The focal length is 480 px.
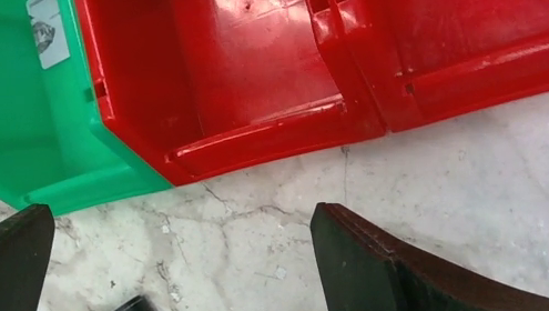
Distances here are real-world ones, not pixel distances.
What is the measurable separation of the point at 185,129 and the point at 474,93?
148 millimetres

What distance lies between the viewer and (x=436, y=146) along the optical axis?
0.822 ft

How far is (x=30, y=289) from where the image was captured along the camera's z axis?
0.119 meters

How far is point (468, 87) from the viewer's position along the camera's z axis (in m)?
0.205

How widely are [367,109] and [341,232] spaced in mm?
98

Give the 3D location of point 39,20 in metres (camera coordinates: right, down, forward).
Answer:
(-0.173, -0.099, 0.331)

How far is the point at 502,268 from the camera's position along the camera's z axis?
24.6cm

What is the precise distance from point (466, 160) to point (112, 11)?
19.0 centimetres

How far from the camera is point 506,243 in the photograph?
244 mm

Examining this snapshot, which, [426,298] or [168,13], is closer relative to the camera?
[426,298]

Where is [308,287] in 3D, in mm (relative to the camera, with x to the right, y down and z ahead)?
(18, 75, 282)

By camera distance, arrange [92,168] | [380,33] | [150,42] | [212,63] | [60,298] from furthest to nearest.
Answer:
[60,298], [92,168], [212,63], [150,42], [380,33]

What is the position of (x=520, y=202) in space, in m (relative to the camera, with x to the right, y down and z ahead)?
(0.112, 0.022, 0.240)

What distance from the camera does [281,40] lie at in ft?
0.887

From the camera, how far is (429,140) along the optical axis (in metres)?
0.251

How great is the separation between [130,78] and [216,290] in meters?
0.146

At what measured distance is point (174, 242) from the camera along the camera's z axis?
1.026ft

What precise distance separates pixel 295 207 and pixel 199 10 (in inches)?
5.11

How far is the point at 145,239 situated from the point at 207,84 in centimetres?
11.5

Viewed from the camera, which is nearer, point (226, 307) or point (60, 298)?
point (226, 307)

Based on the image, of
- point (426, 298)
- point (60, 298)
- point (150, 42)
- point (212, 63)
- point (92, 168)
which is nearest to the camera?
point (426, 298)

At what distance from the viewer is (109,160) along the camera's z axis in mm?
323

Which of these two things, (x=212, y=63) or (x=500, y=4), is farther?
(x=212, y=63)
